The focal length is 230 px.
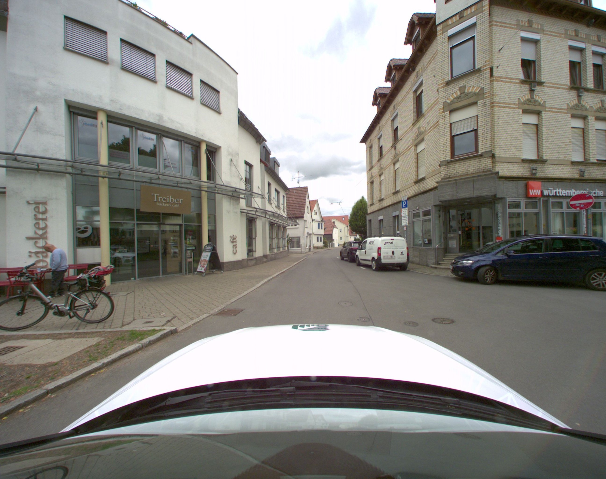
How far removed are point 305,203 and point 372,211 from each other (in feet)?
44.5

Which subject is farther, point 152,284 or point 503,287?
point 152,284

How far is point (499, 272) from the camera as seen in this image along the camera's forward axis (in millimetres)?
7397

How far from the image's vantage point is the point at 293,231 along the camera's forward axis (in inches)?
1234

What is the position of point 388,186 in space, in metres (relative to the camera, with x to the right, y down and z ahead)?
(6.27, -3.87, 17.41)

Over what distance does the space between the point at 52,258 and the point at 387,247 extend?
39.6 feet

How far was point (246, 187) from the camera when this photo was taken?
13119mm

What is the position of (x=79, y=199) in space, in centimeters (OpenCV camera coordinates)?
(-802, -135, 799)

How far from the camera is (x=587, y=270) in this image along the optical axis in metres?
6.49

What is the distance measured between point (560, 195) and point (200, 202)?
54.1ft

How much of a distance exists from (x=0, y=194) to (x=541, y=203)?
19.8 metres

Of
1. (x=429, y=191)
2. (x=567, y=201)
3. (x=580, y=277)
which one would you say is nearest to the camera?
(x=580, y=277)

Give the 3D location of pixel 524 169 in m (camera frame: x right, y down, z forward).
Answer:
(9.46, -2.96, 9.88)

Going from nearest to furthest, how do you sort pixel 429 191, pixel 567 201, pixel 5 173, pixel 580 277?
1. pixel 580 277
2. pixel 5 173
3. pixel 567 201
4. pixel 429 191

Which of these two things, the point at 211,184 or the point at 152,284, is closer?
the point at 152,284

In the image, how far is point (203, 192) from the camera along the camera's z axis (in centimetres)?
1074

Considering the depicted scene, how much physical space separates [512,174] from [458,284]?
6.19m

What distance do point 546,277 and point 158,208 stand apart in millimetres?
13540

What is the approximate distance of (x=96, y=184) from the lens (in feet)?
27.1

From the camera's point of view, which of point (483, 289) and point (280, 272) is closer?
point (483, 289)

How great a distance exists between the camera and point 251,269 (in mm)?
12370

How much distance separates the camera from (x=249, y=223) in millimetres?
14866

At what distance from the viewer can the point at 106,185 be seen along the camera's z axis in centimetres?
816
